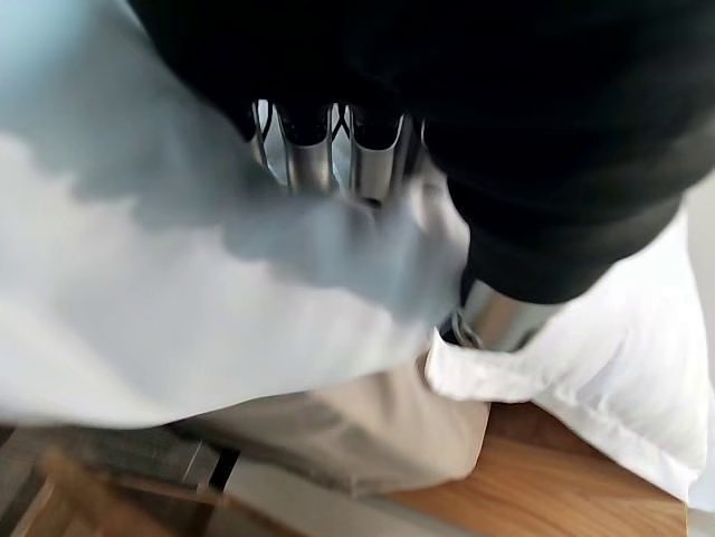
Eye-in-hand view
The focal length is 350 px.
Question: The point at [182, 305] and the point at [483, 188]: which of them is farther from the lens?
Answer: The point at [182, 305]

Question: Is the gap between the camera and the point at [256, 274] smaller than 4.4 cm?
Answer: No

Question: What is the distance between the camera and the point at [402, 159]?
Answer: Approximately 12.5 cm

